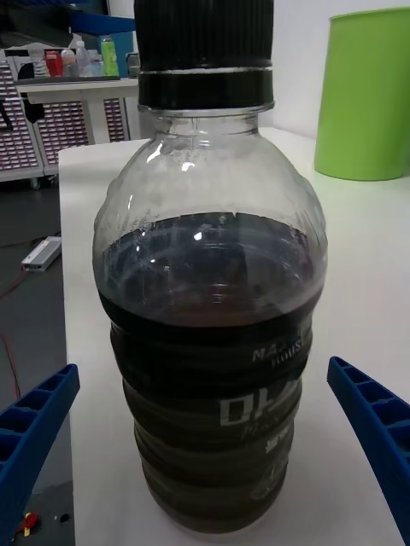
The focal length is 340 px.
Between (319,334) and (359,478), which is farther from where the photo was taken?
(319,334)

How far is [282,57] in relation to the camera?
88.0 cm

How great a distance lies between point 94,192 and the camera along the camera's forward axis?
1.757ft

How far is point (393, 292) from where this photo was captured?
28.4 cm

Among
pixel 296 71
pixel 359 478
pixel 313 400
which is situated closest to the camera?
pixel 359 478

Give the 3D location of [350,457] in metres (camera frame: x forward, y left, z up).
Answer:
(0.166, -0.075, -0.091)

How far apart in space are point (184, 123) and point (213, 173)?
1.2cm

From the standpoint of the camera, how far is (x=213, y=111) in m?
0.07

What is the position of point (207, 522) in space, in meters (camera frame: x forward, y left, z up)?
(0.132, -0.003, -0.098)

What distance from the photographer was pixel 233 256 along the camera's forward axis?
75 millimetres

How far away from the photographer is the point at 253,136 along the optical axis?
3.10 inches

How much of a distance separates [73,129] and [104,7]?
1048 millimetres

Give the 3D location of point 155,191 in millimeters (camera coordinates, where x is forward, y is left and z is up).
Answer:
(77, 10, 19)

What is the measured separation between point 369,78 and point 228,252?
0.53m

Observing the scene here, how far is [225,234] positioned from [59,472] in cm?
99.2

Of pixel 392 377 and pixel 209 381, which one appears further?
pixel 392 377

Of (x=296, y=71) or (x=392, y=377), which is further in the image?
(x=296, y=71)

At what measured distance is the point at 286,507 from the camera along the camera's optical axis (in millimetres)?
149

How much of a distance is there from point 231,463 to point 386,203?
45.6 centimetres

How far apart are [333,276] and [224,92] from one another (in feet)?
0.88

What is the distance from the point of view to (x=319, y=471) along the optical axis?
162 mm

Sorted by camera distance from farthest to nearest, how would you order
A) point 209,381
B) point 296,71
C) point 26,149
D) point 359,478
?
1. point 26,149
2. point 296,71
3. point 359,478
4. point 209,381

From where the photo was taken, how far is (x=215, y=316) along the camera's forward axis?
0.07 m
